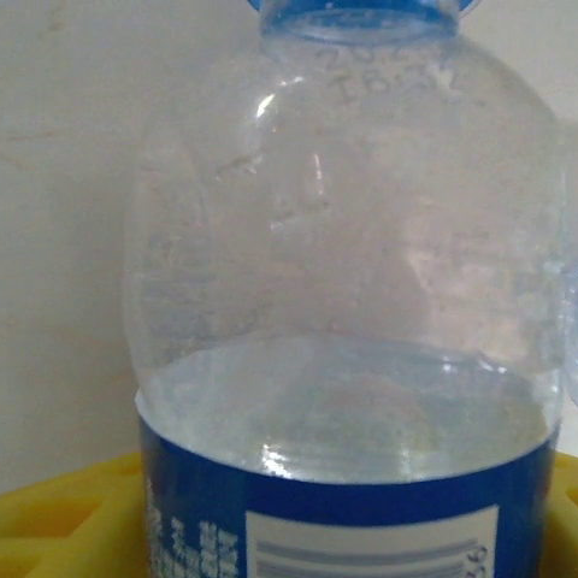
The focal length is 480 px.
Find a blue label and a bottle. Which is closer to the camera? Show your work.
Blue label: pixel (223, 520), depth ≈ 5.3 cm
Bottle: pixel (346, 237), depth ≈ 10.1 cm
Depths: 5.3 < 10.1
Answer: blue label
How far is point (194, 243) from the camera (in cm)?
9.6
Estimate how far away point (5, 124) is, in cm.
8.4
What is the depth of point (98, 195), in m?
0.091
